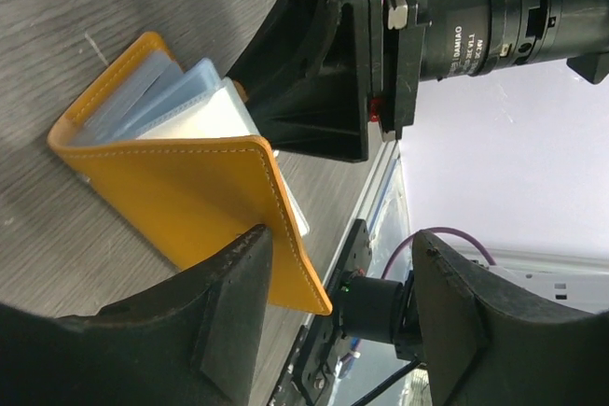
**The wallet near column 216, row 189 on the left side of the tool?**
Yes.

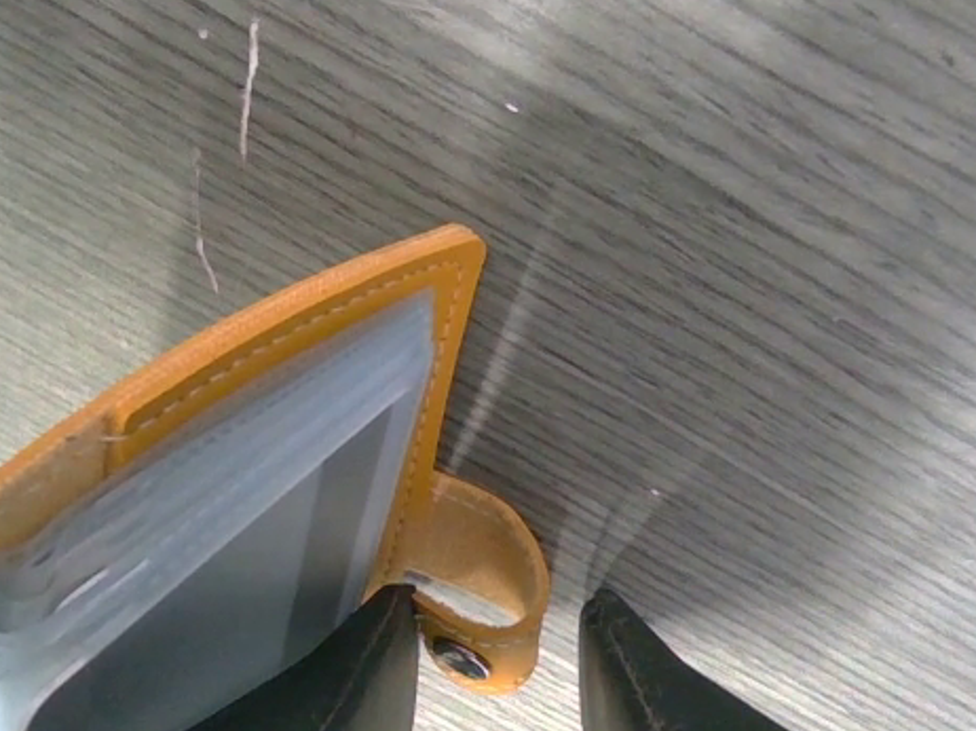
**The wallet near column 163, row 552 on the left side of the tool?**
Yes.

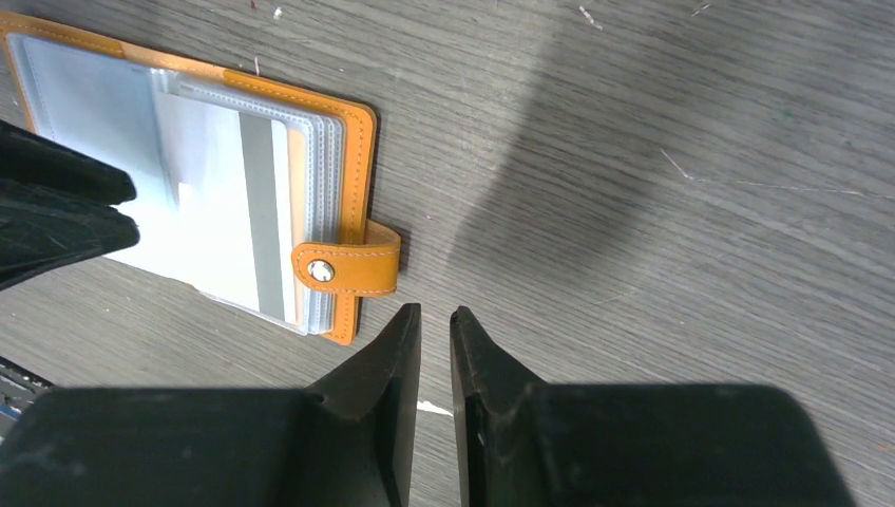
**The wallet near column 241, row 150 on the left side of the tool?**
Yes.

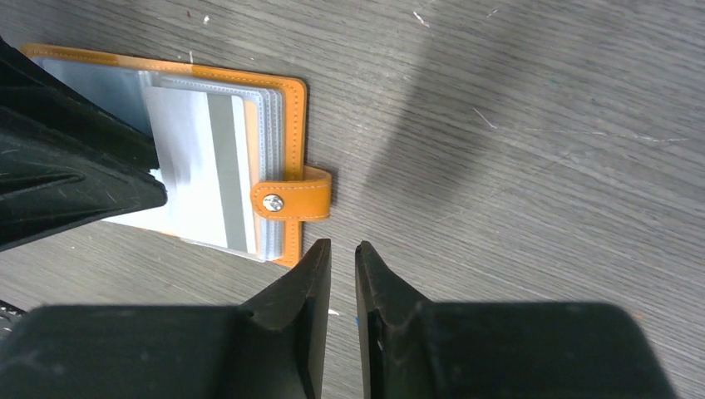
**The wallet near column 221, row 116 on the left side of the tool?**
Yes.

